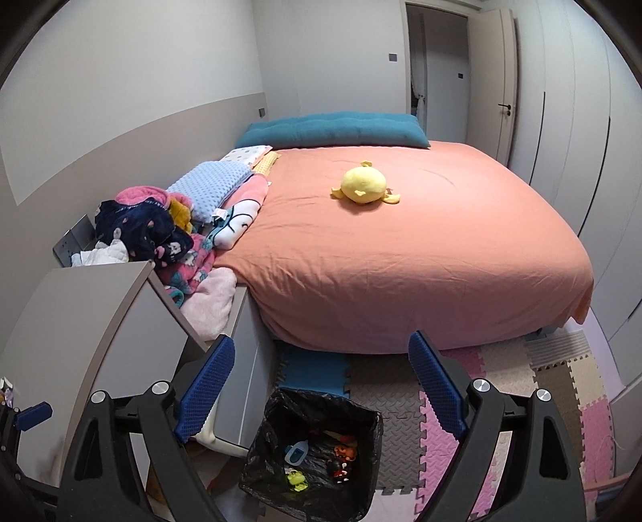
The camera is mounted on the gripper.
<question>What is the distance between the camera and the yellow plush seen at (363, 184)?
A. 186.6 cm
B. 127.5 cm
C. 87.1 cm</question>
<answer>C</answer>
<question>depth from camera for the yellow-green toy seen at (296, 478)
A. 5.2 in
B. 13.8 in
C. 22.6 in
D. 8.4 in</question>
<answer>C</answer>
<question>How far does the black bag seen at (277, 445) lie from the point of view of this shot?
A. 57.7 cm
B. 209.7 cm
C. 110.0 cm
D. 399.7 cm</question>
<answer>A</answer>
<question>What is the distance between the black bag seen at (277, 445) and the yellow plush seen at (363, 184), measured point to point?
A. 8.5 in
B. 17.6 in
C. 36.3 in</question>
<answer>C</answer>
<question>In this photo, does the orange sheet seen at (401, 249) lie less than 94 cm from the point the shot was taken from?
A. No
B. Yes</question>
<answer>B</answer>
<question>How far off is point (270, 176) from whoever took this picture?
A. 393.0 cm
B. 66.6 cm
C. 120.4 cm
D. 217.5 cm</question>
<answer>C</answer>
